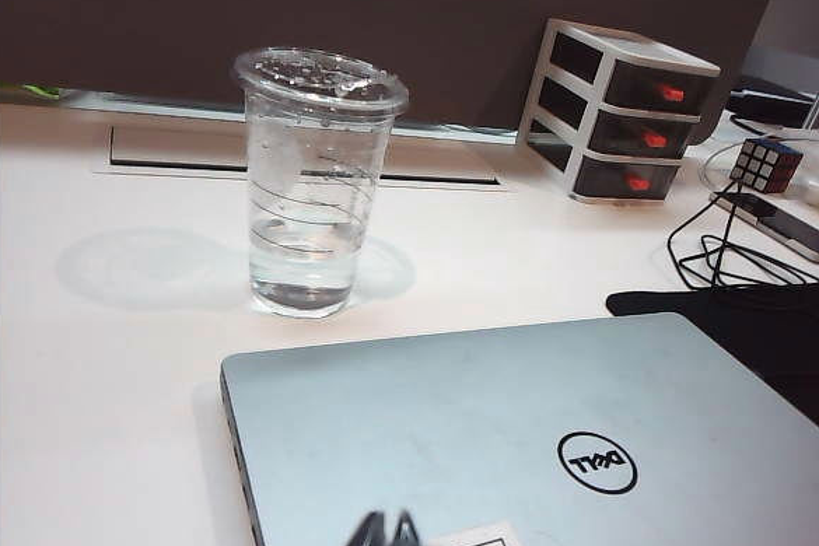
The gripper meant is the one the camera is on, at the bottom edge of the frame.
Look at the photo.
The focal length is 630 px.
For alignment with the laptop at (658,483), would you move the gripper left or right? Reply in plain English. To center on the laptop at (658,483), the arm must translate right.
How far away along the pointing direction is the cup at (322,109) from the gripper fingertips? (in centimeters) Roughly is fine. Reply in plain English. Only counting the approach direction, the cup at (322,109) is forward of the fingertip plane by 26 centimeters.
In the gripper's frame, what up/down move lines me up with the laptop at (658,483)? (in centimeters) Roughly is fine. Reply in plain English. The TCP, moving up or down in the gripper frame to center on the laptop at (658,483), needs to go 16 centimeters down.
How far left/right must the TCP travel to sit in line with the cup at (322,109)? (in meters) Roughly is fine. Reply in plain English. The left-right offset of the cup at (322,109) with respect to the end effector is 0.06 meters to the left.
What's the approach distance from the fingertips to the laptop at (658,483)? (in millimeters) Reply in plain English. The forward distance from the fingertips along the tool axis to the laptop at (658,483) is 159 millimeters.
